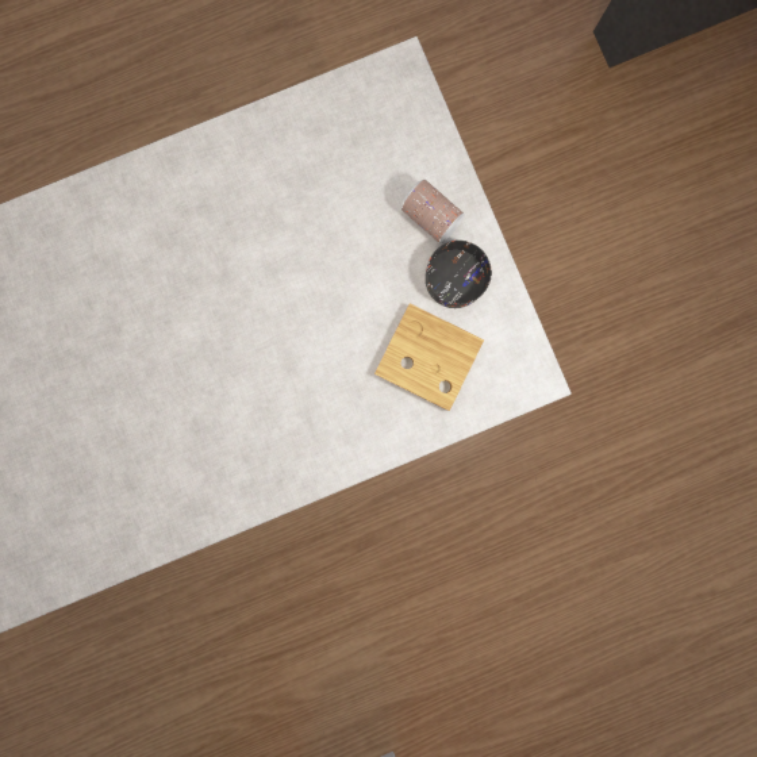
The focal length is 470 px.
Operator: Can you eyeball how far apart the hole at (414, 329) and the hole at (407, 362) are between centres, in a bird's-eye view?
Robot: 69 millimetres.
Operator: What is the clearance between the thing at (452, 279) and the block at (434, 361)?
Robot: 28 millimetres.
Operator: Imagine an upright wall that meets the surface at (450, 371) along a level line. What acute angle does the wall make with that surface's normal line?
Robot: 0 deg.
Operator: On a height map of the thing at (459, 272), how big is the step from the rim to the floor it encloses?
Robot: 50 millimetres.
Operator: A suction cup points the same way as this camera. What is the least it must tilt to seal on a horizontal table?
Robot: 2 deg.
